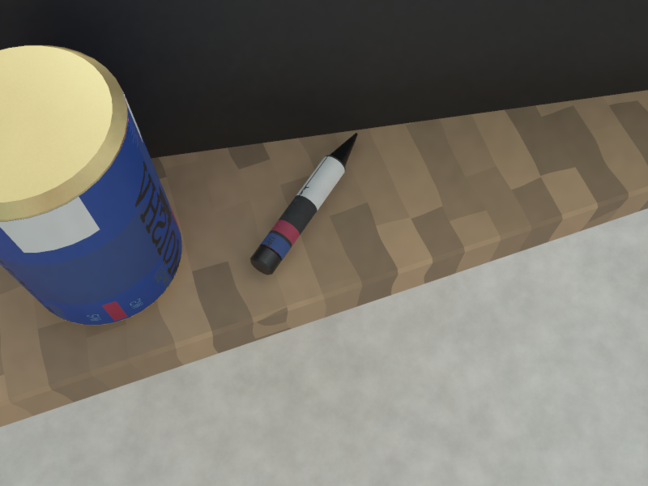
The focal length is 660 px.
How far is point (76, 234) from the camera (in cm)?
23.2
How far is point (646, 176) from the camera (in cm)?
34.6
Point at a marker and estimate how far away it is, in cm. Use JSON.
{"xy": [301, 209], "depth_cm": 32.1}
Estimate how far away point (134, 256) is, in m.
0.269
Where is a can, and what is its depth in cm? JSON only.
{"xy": [79, 190], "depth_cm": 21.7}
